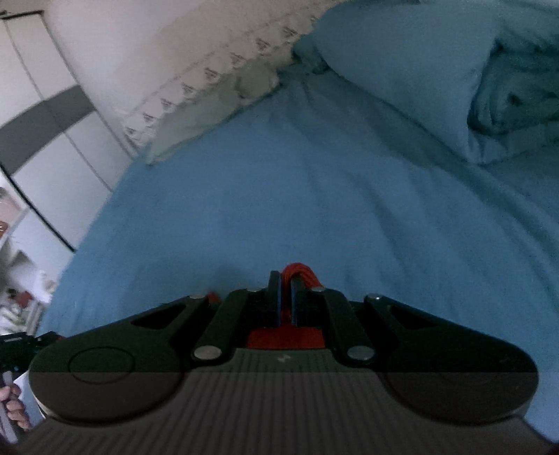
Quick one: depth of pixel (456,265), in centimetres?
about 24.3 centimetres
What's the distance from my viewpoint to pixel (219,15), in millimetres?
about 933 millimetres
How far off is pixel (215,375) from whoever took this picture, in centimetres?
about 5.3 centimetres
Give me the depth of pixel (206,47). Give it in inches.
about 39.6 inches
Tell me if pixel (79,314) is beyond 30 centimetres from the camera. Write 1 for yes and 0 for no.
1
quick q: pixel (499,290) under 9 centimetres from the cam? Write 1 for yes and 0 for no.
0
